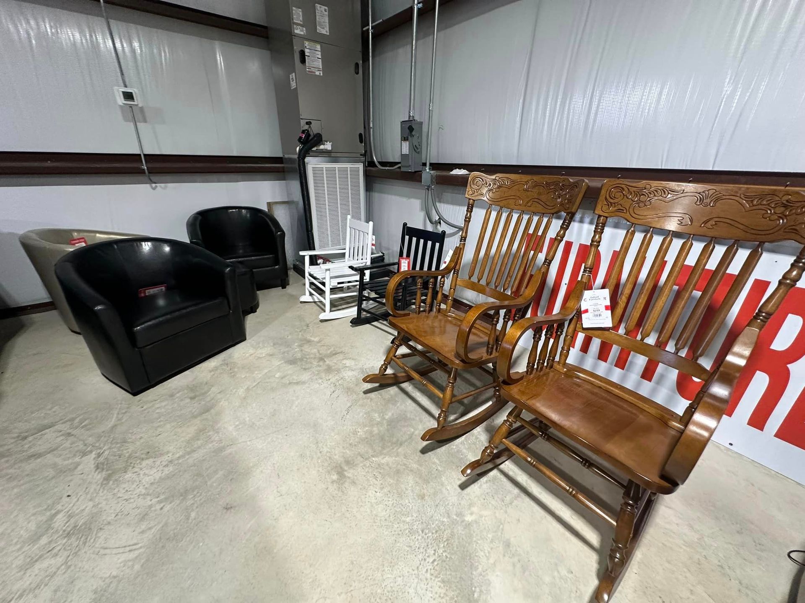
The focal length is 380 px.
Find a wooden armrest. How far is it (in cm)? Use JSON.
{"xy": [709, 408], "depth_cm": 78.1}
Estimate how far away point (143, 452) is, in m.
1.263
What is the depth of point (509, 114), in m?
1.738
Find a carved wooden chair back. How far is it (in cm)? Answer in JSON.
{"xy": [513, 233], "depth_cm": 133.2}
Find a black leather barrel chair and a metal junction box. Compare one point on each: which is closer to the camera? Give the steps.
Black leather barrel chair: at (151, 306), depth ≈ 163.9 cm
Metal junction box: at (411, 145), depth ≈ 208.5 cm
Comparison: 163.9 < 208.5
Closer: black leather barrel chair
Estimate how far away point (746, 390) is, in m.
1.262
